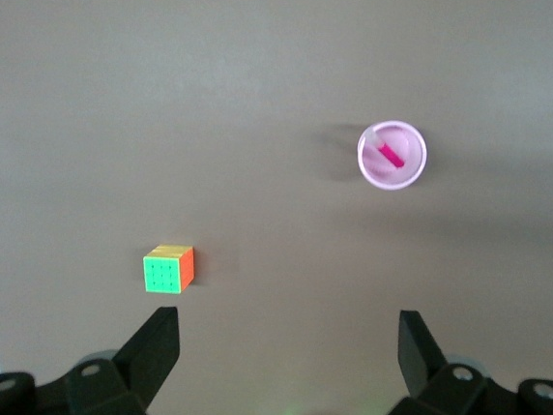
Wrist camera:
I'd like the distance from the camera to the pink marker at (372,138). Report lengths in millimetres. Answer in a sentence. In this image, the depth of the pink marker at (372,138) is roughly 484 millimetres.
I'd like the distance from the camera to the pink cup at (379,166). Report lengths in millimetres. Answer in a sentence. In this image, the depth of the pink cup at (379,166) is roughly 588 millimetres.
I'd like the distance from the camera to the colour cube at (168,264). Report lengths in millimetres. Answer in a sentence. In this image, the depth of the colour cube at (168,264) is roughly 594 millimetres.
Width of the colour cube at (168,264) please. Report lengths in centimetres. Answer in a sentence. To fit around the colour cube at (168,264), the fingers should spread 7.7 centimetres.
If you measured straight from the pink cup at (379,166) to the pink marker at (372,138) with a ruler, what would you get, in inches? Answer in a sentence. Going straight from the pink cup at (379,166) to the pink marker at (372,138) covers 4.4 inches.
